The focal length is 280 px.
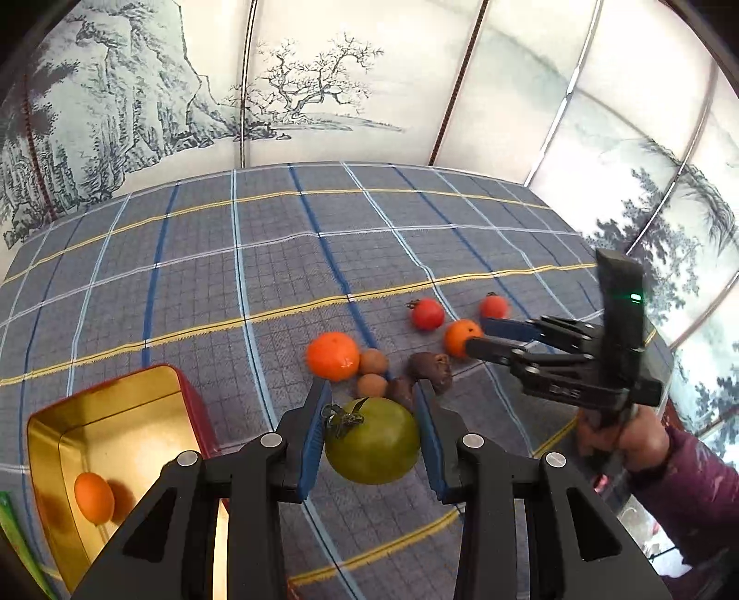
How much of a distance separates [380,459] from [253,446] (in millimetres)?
44

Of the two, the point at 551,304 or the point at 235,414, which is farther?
the point at 551,304

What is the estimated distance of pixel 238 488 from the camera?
0.05m

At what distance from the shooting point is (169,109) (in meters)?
0.33

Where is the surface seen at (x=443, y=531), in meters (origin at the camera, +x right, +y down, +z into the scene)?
(0.054, 0.163, 0.161)

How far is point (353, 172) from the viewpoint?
0.47 m

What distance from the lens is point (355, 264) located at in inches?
12.51

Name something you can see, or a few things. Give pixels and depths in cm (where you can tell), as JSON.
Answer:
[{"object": "maroon sleeve", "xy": [692, 486]}, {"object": "dried stem", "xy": [350, 420], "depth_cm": 9.4}, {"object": "small orange mandarin", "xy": [461, 337], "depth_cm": 25.0}, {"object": "grey plaid tablecloth", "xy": [258, 259], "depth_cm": 29.4}]

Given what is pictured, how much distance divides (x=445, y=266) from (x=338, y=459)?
29.8 centimetres

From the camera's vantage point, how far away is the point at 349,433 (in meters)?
0.09

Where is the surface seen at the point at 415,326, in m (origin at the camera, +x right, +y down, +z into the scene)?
(0.045, 0.014, 0.279)

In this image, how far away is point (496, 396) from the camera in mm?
245

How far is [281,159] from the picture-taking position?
54.8cm

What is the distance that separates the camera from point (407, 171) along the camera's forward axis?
0.53 metres

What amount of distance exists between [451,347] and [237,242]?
0.27m

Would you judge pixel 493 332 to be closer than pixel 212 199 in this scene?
Yes

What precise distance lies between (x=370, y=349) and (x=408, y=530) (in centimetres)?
14.8

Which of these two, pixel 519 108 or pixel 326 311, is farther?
pixel 519 108
